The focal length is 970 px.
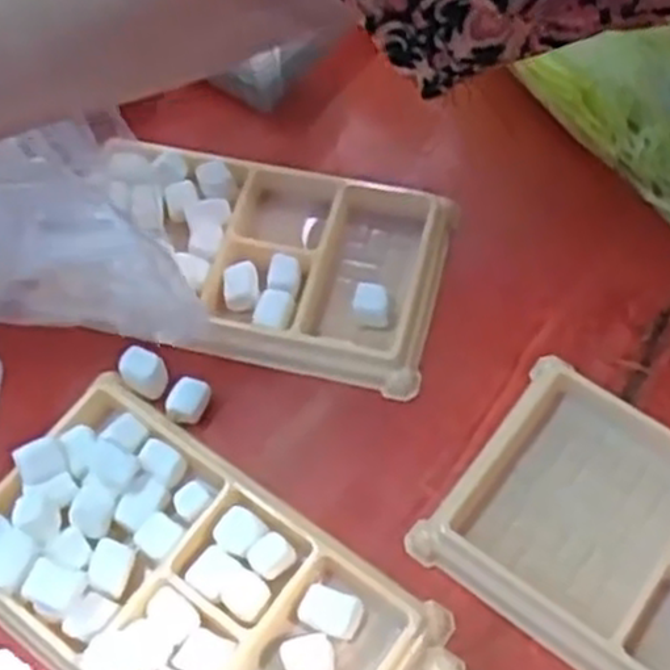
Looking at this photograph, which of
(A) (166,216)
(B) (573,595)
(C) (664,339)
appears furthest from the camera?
(A) (166,216)

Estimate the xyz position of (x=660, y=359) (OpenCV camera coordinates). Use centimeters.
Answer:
(10.7, 0.8, 31.8)

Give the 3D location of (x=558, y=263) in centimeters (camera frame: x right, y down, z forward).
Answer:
(7.9, -2.5, 34.1)

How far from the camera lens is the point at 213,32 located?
256mm

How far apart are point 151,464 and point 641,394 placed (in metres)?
0.16

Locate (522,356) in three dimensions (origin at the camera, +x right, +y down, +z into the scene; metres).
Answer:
(0.063, 0.007, 0.324)

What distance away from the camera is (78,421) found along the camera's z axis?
310mm

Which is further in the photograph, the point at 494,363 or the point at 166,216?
the point at 166,216

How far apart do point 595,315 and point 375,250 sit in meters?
0.08

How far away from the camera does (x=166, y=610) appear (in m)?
0.28

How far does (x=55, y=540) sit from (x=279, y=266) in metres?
0.12

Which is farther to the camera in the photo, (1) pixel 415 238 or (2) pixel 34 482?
(1) pixel 415 238

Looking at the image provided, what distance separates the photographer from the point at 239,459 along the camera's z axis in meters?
0.31

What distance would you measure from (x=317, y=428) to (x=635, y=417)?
10.1cm

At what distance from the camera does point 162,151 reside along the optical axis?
1.173 feet

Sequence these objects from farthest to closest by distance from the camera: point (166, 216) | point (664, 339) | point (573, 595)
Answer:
point (166, 216) → point (664, 339) → point (573, 595)

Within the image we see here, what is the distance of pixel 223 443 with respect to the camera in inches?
12.34

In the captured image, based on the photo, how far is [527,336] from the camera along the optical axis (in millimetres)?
328

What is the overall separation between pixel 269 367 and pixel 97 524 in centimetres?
7.5

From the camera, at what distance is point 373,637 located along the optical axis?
0.28 meters

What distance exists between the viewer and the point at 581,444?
306mm

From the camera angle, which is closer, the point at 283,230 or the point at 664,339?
the point at 664,339

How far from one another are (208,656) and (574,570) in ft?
0.36
